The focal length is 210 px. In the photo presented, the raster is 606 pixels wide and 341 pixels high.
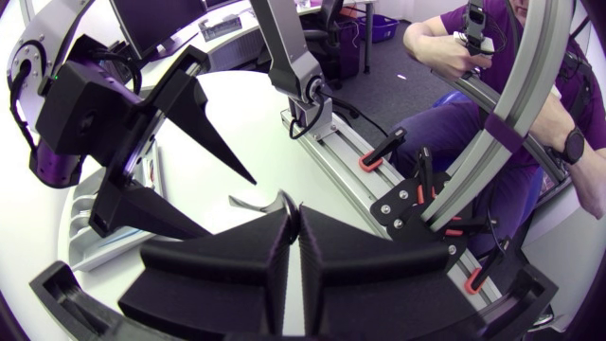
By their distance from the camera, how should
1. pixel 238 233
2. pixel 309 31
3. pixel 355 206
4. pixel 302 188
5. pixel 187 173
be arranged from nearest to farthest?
pixel 238 233 → pixel 355 206 → pixel 302 188 → pixel 187 173 → pixel 309 31

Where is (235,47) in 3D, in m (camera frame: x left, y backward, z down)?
(0.601, -1.950, -1.092)

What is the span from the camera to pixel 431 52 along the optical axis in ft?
1.13

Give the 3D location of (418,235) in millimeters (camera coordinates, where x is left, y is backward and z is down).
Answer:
(-151, -217, 98)

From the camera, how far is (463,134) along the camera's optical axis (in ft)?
1.98

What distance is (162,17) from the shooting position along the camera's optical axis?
0.87m

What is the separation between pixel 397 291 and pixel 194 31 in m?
1.63

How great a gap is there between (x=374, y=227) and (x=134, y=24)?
1277 millimetres

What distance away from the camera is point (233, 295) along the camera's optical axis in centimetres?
3.6

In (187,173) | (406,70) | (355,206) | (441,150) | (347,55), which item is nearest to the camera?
(355,206)

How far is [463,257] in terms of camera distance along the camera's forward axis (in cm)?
21.7

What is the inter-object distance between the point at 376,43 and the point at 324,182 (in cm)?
263.1

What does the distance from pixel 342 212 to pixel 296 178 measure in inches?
4.15

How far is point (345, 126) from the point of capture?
0.43m

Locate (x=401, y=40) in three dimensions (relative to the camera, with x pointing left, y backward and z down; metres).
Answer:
(-1.473, -2.391, -1.573)

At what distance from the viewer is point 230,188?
39.7 cm

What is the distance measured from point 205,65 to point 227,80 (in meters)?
0.57

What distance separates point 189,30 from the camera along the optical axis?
1.27 m

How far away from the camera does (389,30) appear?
2225 millimetres

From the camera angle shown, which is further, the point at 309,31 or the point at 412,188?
the point at 309,31

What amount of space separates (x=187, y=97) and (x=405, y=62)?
2509 millimetres

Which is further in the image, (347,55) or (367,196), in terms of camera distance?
(347,55)

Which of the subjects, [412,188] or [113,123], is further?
[412,188]
